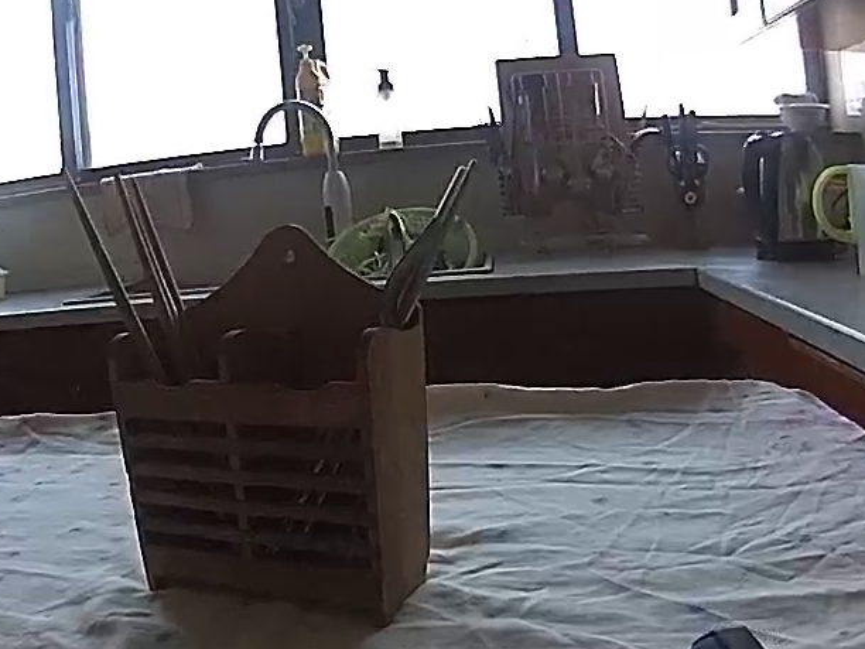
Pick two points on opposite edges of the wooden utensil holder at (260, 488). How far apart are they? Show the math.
Real size: about 15.5 cm
Edge pixels: (132, 502), (427, 470)
Apparent size = sqrt((427 - 132)^2 + (502 - 470)^2) = 297 px
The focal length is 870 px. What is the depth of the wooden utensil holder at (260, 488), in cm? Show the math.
Depth = focal length * real size / apparent size = 870 * 15.5 / 297 = 45.4 cm
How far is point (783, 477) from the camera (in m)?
0.504
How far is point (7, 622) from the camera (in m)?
0.420
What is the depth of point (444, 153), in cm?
191.5
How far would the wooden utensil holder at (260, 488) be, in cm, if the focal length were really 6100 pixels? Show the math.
Depth = focal length * real size / apparent size = 6100 * 15.5 / 297 = 318.4 cm
